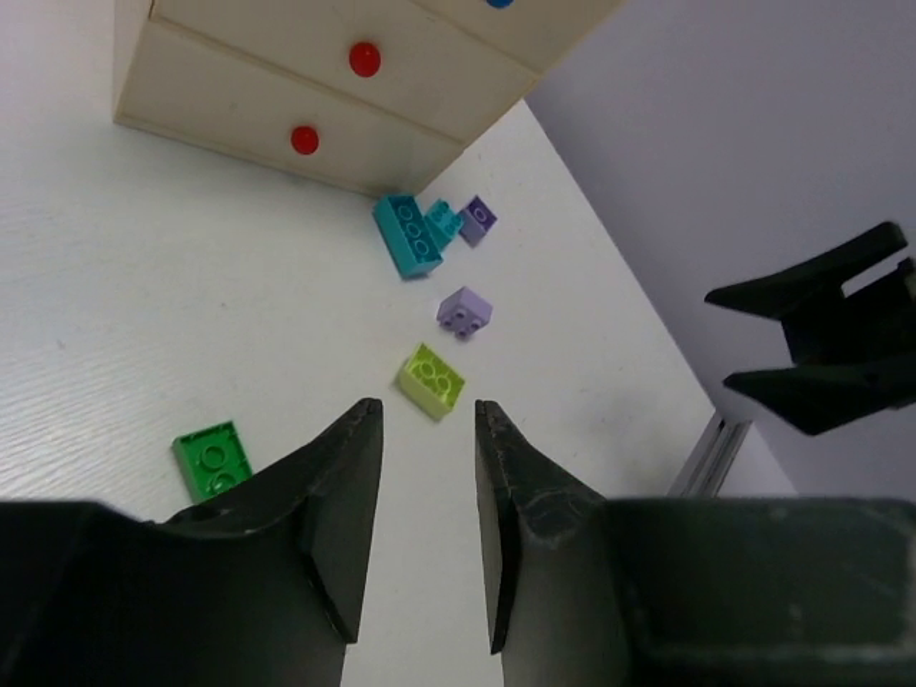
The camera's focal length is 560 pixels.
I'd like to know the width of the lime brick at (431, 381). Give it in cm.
4.8 cm.

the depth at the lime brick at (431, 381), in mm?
409 mm.

